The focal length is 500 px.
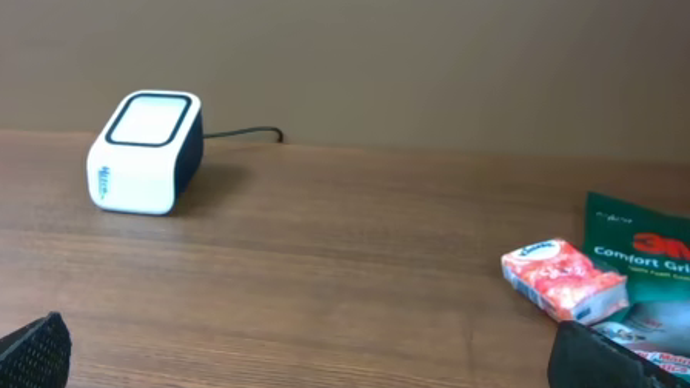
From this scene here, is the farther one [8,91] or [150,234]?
[8,91]

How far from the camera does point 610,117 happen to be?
594mm

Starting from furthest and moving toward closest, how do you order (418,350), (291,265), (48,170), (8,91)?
(8,91)
(48,170)
(291,265)
(418,350)

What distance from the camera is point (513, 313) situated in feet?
1.254

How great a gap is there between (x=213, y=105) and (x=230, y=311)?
12.84 inches

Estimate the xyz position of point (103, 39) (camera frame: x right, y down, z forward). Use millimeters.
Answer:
(-295, -189, 579)

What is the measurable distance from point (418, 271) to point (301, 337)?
119mm

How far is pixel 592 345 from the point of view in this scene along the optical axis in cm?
8.7

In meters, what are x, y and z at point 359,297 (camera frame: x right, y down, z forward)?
(0.010, 0.079, 0.389)

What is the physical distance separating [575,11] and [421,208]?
27.1cm

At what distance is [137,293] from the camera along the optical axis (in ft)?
1.251

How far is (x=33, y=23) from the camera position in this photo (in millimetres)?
574

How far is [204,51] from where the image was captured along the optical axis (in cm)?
58.0

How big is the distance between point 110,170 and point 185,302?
167 millimetres

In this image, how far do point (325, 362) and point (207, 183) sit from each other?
273 mm

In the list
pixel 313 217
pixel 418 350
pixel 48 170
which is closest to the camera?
pixel 418 350

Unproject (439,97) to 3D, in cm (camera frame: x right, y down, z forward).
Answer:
(11.0, -11.4, 59.3)

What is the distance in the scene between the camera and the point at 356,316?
14.64 inches

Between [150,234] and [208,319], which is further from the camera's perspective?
[150,234]

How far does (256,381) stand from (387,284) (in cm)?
13.3

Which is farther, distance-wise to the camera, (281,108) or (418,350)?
(281,108)

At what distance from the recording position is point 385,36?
0.559 m

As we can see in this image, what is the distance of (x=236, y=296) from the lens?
1.258ft
